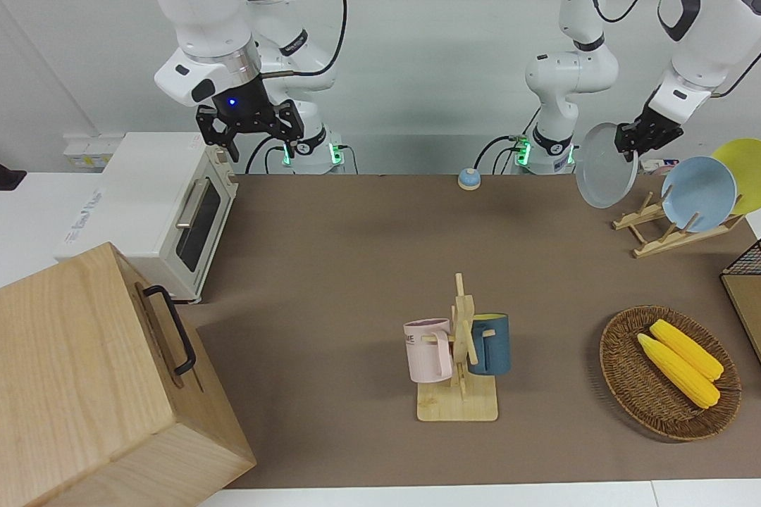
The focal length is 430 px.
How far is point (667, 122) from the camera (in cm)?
76.0
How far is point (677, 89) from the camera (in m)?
0.69
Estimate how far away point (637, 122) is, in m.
0.80
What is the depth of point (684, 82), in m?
0.69
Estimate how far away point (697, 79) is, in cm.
67.6
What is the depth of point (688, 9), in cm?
64.9
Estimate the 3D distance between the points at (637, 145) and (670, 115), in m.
0.14
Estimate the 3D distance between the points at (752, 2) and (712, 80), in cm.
11.5
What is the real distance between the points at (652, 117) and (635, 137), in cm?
7.4
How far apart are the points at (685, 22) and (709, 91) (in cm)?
11.3
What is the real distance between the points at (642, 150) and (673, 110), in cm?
18.8
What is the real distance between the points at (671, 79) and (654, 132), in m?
0.13
